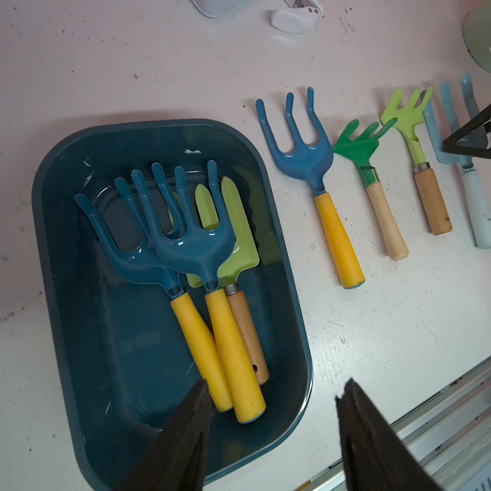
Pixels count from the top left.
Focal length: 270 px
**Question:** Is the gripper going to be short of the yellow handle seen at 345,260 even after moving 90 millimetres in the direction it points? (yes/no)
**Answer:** Yes.

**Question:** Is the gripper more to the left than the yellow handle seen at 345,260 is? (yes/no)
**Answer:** Yes.

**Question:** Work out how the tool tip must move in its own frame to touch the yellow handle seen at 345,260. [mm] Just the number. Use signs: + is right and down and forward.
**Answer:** (78, 63, 194)

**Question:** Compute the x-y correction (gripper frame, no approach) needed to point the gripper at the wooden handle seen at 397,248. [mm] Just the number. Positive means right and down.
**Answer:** (142, 60)

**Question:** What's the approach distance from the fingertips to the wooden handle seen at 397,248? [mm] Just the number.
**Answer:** 215

